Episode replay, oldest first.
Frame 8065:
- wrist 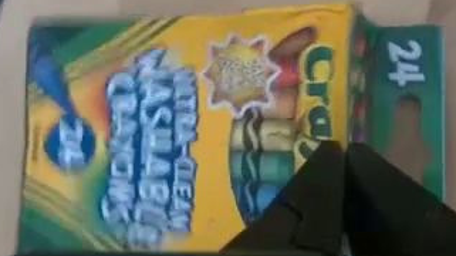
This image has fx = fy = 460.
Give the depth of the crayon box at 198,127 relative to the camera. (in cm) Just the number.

12.2

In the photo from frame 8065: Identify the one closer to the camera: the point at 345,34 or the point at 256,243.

point at 256,243

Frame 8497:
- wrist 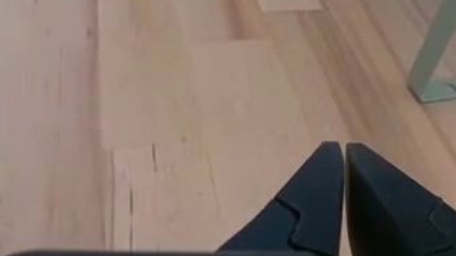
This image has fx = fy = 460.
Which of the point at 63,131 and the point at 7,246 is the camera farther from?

point at 63,131

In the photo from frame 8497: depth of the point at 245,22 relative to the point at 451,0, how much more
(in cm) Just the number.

7.2

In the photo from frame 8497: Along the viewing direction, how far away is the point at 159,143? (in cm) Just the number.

21.1

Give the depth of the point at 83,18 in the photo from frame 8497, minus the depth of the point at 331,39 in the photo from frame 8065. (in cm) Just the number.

15.2

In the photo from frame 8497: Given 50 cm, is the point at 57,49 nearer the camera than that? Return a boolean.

true

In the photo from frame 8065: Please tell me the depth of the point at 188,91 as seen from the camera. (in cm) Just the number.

12.3

